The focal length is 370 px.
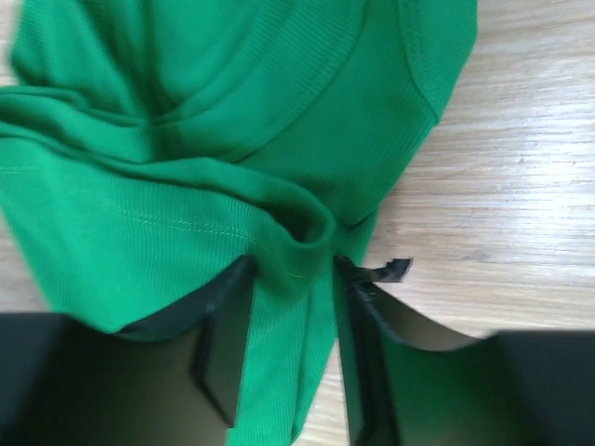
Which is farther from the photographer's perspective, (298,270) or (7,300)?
(7,300)

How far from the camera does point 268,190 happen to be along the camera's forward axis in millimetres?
152

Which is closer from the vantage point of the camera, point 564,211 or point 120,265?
point 564,211

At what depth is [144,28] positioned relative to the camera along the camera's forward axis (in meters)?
0.149

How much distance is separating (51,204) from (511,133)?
0.671 ft

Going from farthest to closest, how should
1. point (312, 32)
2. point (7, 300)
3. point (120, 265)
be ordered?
point (7, 300)
point (120, 265)
point (312, 32)

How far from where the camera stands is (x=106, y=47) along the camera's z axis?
15.2 centimetres

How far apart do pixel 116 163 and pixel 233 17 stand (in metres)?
0.081

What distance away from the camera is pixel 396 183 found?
14.5 cm

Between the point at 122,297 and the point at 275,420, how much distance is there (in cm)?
10.7

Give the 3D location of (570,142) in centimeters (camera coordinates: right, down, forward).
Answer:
(9.2, -2.7, 12.2)

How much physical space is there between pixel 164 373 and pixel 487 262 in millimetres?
129

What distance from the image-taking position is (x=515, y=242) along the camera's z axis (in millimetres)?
139

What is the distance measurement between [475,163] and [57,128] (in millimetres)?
182

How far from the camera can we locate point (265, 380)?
0.194 metres

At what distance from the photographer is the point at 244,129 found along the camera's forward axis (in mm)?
149

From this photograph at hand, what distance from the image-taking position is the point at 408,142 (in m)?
0.134

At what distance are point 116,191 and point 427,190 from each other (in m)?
0.132

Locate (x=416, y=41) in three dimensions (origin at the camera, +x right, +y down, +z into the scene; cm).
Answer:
(4.0, -6.1, 12.1)

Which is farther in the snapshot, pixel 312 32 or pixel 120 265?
pixel 120 265

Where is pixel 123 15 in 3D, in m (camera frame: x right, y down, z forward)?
(-0.072, -0.085, 0.148)

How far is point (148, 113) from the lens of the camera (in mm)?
159

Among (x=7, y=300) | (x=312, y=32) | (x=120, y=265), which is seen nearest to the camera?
(x=312, y=32)
